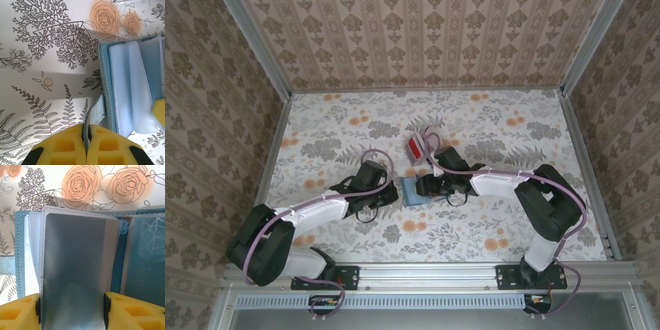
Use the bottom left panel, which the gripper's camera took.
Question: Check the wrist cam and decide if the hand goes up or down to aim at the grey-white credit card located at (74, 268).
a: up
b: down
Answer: a

